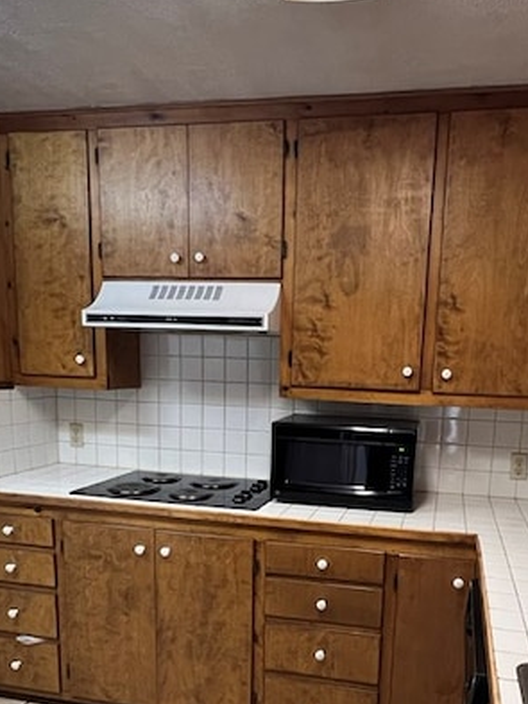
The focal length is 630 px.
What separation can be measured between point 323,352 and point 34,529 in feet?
4.34

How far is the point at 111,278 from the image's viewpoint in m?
2.67

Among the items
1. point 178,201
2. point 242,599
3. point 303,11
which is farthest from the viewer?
point 178,201

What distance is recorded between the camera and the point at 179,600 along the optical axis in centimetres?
226

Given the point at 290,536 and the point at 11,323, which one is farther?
the point at 11,323

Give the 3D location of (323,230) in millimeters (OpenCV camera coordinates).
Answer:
(226, -409, 2401)

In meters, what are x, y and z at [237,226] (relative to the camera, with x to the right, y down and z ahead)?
(-0.09, -0.43, 2.51)

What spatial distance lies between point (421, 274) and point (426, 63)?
2.06ft

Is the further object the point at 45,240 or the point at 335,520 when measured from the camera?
the point at 45,240

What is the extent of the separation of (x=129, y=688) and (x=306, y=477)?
111cm

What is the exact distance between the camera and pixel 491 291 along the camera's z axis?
2234 millimetres

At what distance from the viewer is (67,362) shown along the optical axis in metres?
2.73

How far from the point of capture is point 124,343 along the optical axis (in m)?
2.81

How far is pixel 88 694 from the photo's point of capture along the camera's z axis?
2390 millimetres

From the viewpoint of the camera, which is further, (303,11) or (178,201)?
(178,201)

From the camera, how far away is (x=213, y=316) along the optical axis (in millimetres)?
2353

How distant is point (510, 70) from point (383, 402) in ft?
3.68

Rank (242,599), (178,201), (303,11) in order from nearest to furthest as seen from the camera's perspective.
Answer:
(303,11) < (242,599) < (178,201)

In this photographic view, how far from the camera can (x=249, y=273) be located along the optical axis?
2479mm

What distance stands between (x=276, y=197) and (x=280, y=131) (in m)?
0.23

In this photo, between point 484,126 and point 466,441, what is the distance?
3.75 ft

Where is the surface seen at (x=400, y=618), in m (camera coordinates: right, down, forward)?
(0.47, 0.92, 2.00)

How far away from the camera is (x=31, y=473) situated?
2.82m
